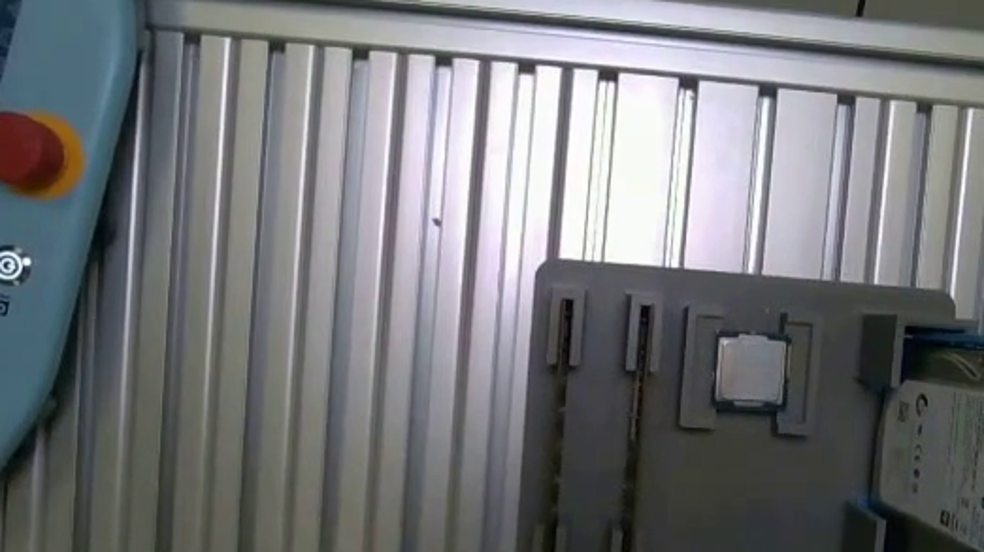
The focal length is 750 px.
The z-distance from the camera to the ram is 35.6 centimeters.
The distance from the teach pendant located at (51,176) to the hard drive located at (981,481) is 39.7 centimeters.
The real-world width of the processor chip is close to 3.3 centimeters.
In camera coordinates, the hard drive has a depth of 27.4 centimeters.
